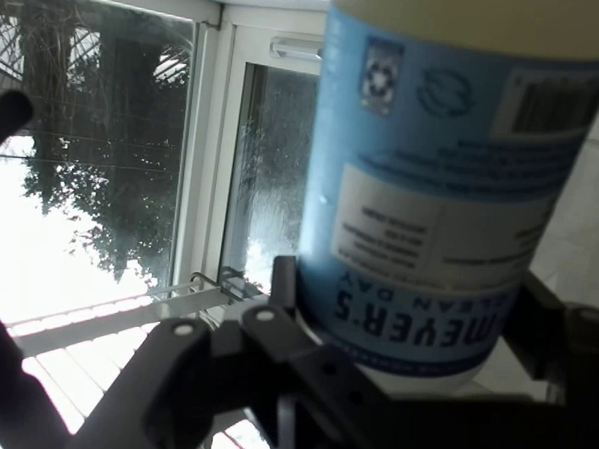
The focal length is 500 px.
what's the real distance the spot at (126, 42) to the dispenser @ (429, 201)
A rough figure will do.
~49 cm

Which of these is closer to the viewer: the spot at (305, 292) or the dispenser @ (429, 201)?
The dispenser @ (429, 201) is nearer.

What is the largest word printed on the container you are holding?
The largest word is "MEYER'S", and it appears upside down.

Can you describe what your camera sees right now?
A black gripper holds an upside-down container with a blue label near white-framed windows, with trees outside and a white wire rack below.

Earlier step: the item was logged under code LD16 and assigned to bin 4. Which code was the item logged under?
The item was logged under code LD16.

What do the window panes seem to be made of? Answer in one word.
Glass

